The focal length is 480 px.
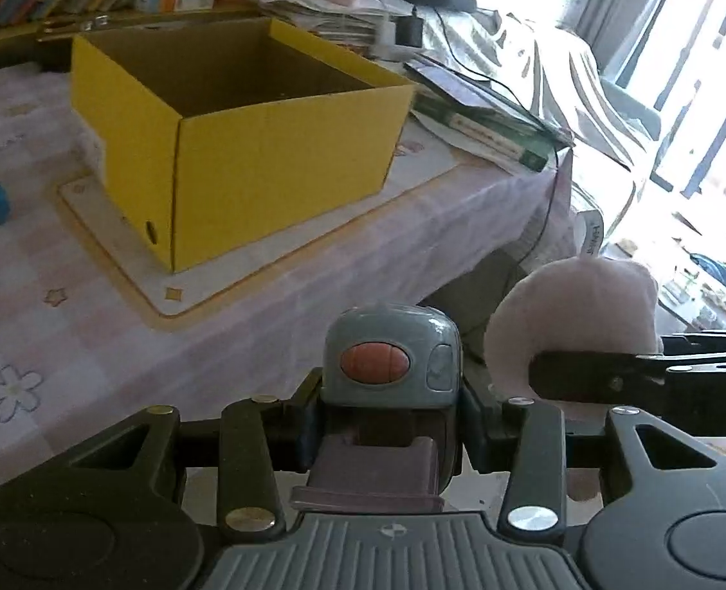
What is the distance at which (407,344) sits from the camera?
116 millimetres

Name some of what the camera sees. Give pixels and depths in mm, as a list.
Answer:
- grey toy car [389, 359]: 114 mm
- open yellow cardboard box [241, 128]: 279 mm

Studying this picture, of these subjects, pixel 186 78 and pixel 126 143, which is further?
pixel 186 78

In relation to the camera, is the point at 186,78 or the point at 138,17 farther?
the point at 138,17

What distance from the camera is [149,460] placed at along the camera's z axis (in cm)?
7.5

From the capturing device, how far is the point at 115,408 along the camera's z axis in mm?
248

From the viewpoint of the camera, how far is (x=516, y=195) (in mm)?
672

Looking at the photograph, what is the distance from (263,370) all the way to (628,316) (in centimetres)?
26.7

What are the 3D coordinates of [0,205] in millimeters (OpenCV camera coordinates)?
(-283, -64, 290)

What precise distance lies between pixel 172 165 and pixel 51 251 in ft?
0.423

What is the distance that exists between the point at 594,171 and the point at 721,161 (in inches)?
93.24

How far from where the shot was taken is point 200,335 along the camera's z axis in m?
0.290

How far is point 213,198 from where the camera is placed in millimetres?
302

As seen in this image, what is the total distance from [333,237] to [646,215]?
2.993m

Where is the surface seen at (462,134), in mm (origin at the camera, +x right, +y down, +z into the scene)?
(139, -225, 641)

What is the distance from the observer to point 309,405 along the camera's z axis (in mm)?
110

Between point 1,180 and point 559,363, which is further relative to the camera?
point 1,180

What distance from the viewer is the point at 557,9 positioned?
257.4 centimetres
